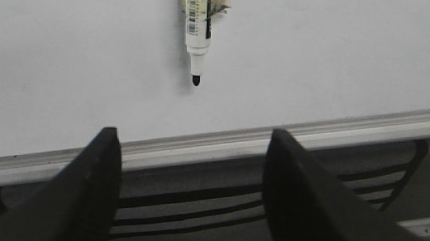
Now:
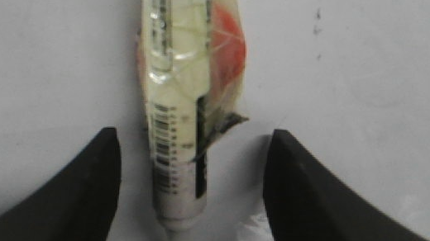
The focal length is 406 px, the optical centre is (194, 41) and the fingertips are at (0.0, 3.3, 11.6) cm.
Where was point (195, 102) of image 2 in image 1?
out of view
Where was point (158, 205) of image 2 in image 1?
[188, 42]
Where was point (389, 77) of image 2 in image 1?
out of view
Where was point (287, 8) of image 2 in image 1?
out of view
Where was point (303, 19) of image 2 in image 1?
out of view
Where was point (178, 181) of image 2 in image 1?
[198, 29]
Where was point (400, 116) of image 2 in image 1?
[308, 15]
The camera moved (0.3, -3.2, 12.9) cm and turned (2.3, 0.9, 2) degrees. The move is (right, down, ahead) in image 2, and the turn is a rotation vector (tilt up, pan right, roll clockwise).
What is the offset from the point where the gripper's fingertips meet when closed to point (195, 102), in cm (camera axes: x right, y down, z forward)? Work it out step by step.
Same point in image 1: out of view, so can't triangulate
Depth by eye ≈ 9.6 cm
Right of the camera = (x - centre x) × depth / focal length = (195 - 194) × 9.6 / 406 = 0.0 cm
Down from the camera = (y - centre y) × depth / focal length = (102 - 41) × 9.6 / 406 = 1.4 cm
Offset = (right, down, depth) - fingertips = (0.0, 1.4, 9.6) - (0.0, 3.3, 11.6) = (0.0, -1.9, -2.0) cm
Would the fingertips close on that exact spot? no
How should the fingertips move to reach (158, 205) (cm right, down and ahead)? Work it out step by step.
Same point in image 1: (188, 42)
Lens distortion: small
Corrected for the turn = (188, 42) rotated by (-2.3, -0.9, -2) degrees = (182, 59)
Shift in y = 59 - 205 = -146 px
Pixels from centre = 59 - 41 = 18 px
Depth = (focal length × move down - pixels from centre × move ahead) / shift = (406 × (-3.2) - 18 × 12.9) / (-146) = (-1299.2 - 232.2) / (-146) = -1531.4 / (-146) = 10.5 cm
Right of the camera = (x - centre x) × depth / focal length = (158 - 194) × 10.5 / 406 = -0.9 cm
Down from the camera = (y - centre y) × depth / focal length = (205 - 41) × 10.5 / 406 = 4.2 cm
Offset = (right, down, depth) - fingertips = (-0.9, 4.2, 10.5) - (0.0, 3.3, 11.6) = (-0.9, 0.9, -1.1) cm
Would the fingertips close on that exact spot? yes
